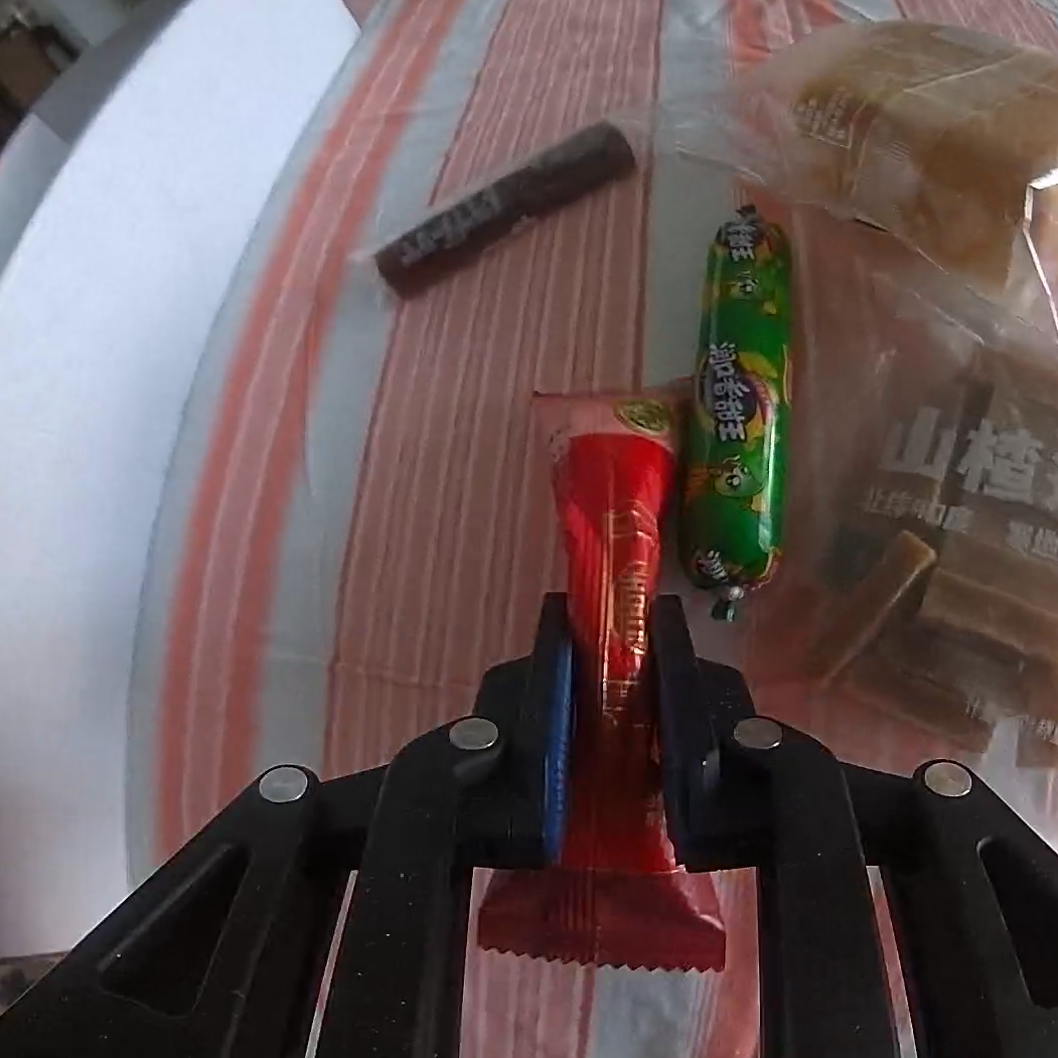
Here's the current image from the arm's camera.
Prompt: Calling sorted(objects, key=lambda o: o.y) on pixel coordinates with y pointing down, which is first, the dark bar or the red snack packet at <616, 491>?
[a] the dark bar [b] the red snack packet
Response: a

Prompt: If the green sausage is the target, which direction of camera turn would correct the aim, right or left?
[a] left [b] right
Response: b

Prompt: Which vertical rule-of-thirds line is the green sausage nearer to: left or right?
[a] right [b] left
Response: a

